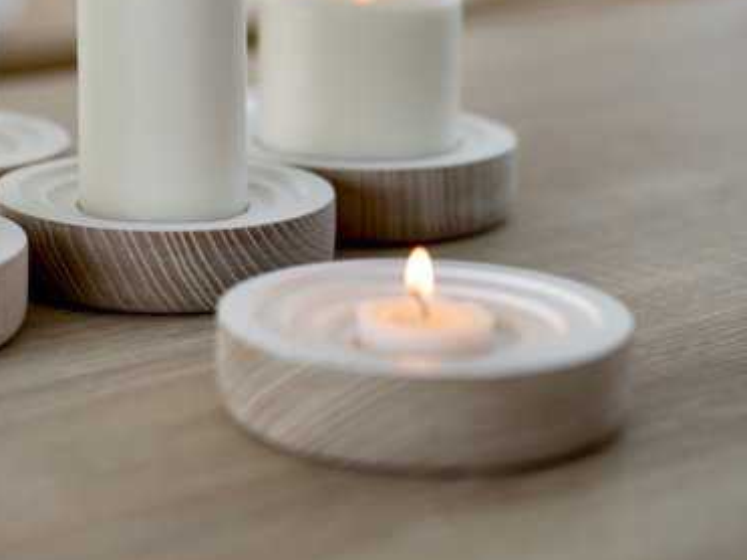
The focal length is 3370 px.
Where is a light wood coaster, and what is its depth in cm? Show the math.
Position in the image: (423, 393)
Edges: (218, 361), (625, 377)
Size in pixels = sqrt((625 - 218)**2 + (377 - 361)**2) = 407 px
Real size ~ 10.9 cm
Depth = focal length * real size / size in pixels = 3370 * 10.9 / 407 = 90.3 cm
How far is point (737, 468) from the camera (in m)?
0.898
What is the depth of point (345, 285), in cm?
97.7
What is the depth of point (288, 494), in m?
0.881
